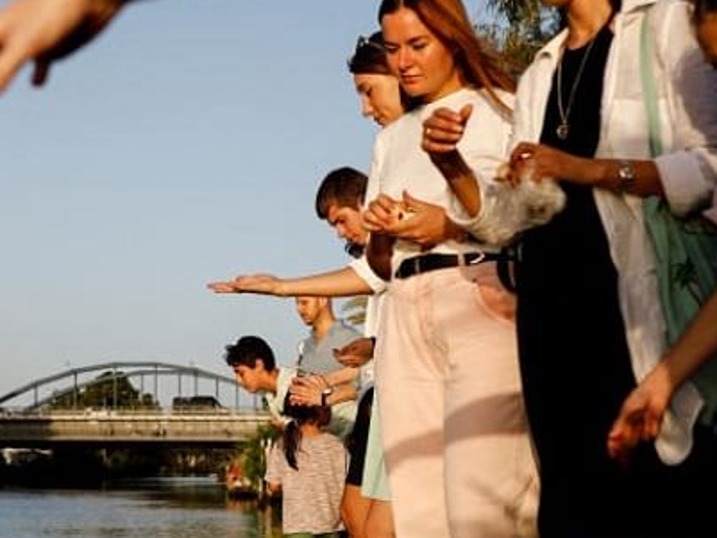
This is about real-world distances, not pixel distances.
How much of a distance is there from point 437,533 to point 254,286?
2.23 metres

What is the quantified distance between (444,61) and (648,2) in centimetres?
85

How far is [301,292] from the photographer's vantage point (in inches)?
260

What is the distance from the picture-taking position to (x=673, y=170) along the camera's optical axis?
399 cm

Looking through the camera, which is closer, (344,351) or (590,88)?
(590,88)

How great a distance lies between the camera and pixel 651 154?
423cm

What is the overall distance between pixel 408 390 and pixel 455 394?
0.32 m

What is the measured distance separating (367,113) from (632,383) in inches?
114

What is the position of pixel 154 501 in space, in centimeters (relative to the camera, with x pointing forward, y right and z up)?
(7463, -893, -1017)

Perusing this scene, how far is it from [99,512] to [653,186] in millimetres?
58234

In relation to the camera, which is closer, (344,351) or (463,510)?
(463,510)

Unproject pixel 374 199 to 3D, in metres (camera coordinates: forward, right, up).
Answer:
(4.63, 0.04, 0.19)

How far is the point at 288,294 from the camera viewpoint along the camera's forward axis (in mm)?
6795

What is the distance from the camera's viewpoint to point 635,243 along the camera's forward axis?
4.13 metres

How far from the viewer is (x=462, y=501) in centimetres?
448

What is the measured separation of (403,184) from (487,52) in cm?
47

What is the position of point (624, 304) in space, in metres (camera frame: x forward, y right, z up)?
(4.12, 0.63, -0.08)

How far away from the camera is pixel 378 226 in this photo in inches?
180

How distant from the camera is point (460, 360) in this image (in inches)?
181

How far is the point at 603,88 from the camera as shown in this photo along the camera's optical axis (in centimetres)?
434
